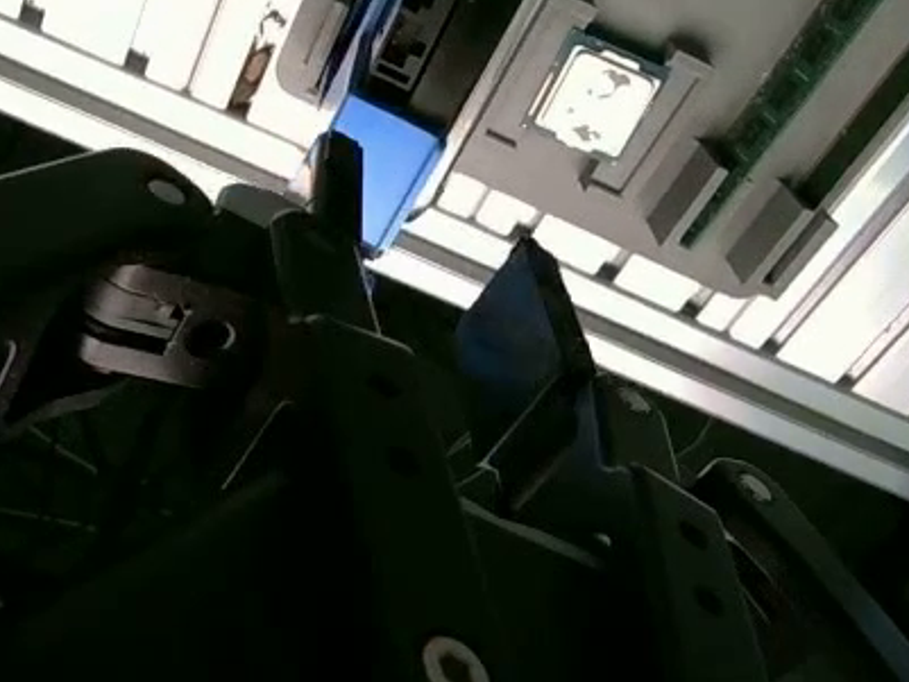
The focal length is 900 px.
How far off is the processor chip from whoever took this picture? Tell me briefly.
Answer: The depth of the processor chip is 30.4 cm.
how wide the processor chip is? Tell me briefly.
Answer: A gripper closing on the processor chip needs an opening of about 3.4 cm.
